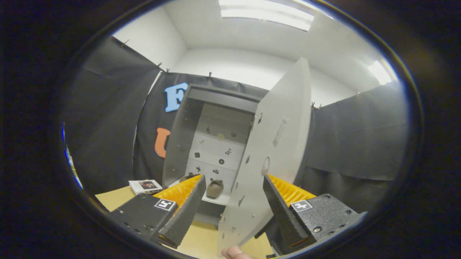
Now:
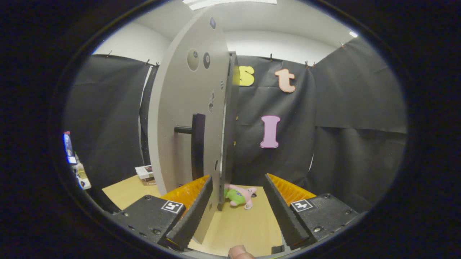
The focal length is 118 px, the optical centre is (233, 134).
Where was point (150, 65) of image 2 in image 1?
[160, 70]
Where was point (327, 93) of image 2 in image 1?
[324, 139]
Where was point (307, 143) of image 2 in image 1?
[295, 179]
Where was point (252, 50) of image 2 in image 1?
[267, 83]
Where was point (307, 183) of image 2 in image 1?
hidden
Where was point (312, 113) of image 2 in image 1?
[305, 154]
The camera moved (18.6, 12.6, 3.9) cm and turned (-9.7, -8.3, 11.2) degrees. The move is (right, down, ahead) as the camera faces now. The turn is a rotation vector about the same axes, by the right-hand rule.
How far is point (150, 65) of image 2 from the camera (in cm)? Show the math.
Same point in image 1: (160, 70)
Lens distortion: too large to triangulate
Depth ≈ 95.8 cm
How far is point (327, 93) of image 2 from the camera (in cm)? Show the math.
Same point in image 1: (324, 139)
Lens distortion: too large to triangulate
Depth ≈ 69.3 cm
